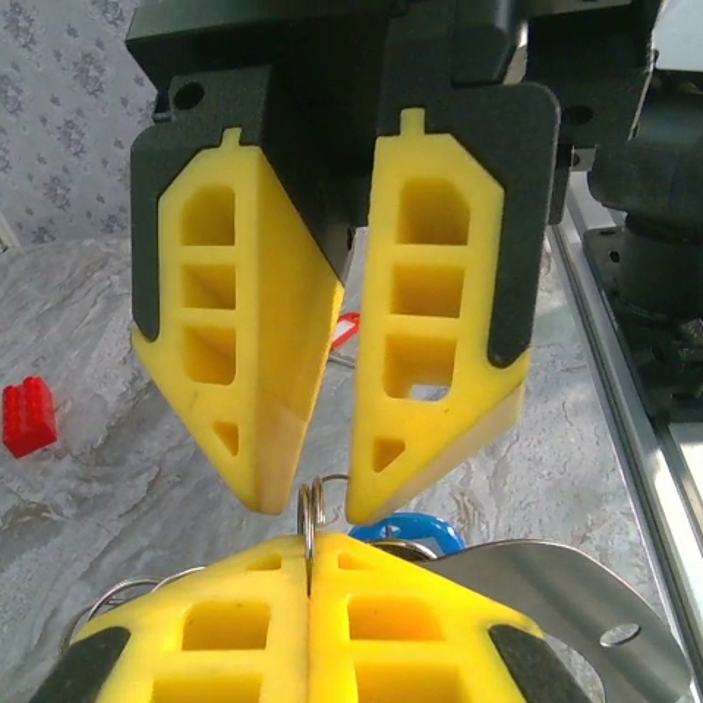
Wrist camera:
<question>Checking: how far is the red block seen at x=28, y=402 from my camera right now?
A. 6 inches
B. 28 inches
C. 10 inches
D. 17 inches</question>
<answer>D</answer>
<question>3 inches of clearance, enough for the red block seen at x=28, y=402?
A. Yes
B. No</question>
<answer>A</answer>
